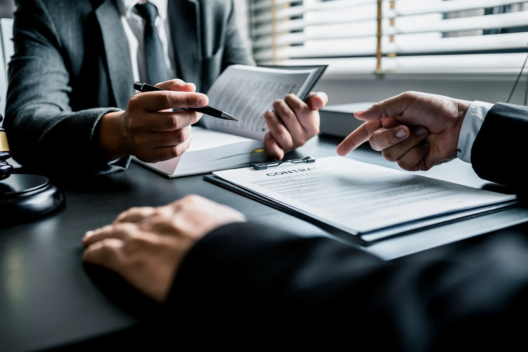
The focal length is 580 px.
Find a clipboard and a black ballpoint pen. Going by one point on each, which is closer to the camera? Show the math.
Clipboard: at (367, 243), depth ≈ 49.7 cm
Black ballpoint pen: at (202, 110), depth ≈ 67.2 cm
Compare the depths: 49.7 < 67.2
Closer: clipboard
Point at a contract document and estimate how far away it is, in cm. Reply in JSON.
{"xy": [364, 194], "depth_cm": 59.7}
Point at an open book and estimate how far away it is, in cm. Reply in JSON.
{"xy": [250, 115], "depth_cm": 87.5}
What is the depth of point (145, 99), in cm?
66.3
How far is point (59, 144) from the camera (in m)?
0.743
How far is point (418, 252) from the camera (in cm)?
48.2
